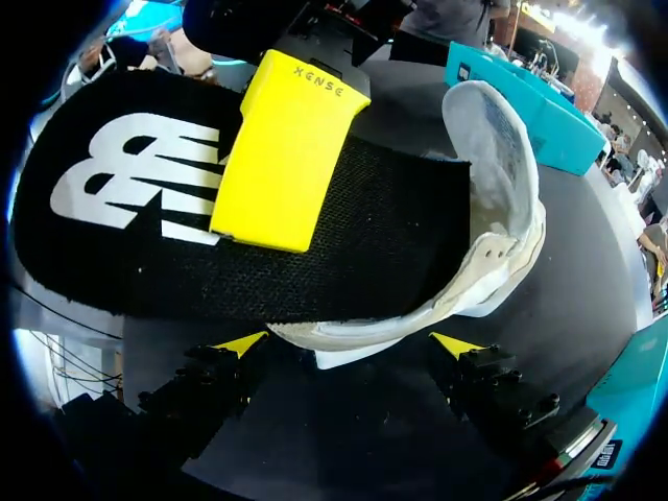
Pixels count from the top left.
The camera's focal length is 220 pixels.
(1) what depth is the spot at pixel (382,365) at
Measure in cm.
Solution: 17 cm.
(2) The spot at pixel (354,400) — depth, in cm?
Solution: 16 cm.
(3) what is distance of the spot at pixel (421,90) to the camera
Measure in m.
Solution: 0.40 m.
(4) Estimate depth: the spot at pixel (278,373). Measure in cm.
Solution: 17 cm.
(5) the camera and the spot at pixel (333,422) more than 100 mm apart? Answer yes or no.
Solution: Yes.
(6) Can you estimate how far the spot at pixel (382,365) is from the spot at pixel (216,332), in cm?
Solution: 16 cm.
